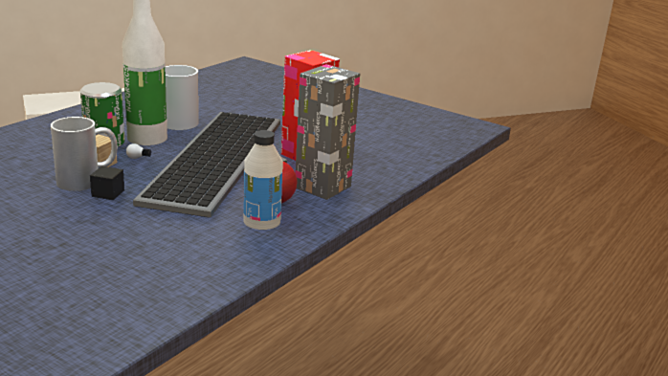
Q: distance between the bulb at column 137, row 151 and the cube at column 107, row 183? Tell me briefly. Around 16 centimeters.
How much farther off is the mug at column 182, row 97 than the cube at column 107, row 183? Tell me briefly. 28 centimeters, approximately.
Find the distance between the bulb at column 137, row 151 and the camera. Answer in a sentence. I'd estimate 140 centimeters.
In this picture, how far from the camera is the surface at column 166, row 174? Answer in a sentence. It's 132 centimeters away.
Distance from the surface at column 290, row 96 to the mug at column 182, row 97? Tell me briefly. About 25 centimeters.
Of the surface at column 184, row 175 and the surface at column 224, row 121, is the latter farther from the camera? yes
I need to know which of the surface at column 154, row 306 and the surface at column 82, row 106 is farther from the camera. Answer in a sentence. The surface at column 82, row 106 is further.
